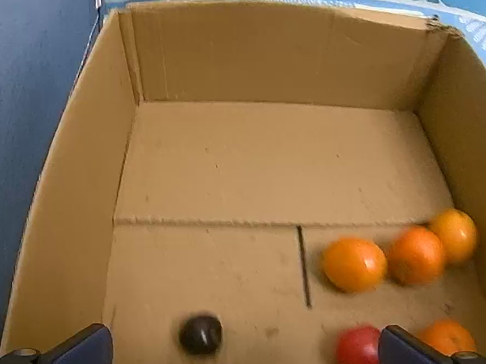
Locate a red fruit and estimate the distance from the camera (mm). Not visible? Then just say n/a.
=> column 358, row 351, 217mm
